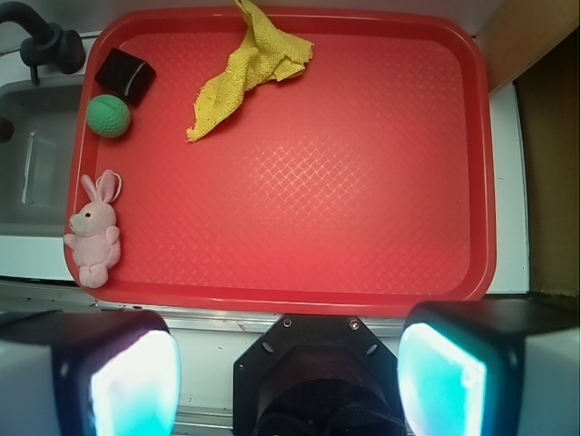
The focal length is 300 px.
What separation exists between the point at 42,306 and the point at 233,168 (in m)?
0.26

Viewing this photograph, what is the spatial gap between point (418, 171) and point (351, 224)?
8.5cm

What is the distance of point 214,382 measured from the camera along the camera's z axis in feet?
0.93

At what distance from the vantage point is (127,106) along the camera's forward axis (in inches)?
12.19

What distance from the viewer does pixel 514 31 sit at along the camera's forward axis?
0.24 m

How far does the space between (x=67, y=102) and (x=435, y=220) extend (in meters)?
0.42

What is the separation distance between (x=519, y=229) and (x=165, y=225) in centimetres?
35.5

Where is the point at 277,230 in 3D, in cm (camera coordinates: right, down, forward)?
(0.1, 0.7, 29.1)

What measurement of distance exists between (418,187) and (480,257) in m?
0.09

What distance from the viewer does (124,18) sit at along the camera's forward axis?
311 mm

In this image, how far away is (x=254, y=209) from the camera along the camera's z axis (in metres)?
0.29

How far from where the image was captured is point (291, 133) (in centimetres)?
29.9

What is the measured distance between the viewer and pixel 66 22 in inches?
12.49

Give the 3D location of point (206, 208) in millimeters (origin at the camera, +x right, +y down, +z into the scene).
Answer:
(-69, -14, 295)

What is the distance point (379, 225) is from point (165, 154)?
0.23 meters

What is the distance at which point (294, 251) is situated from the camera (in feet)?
0.94

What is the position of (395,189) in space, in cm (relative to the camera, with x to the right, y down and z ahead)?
(11.6, -3.2, 29.0)

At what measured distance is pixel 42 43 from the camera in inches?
11.21
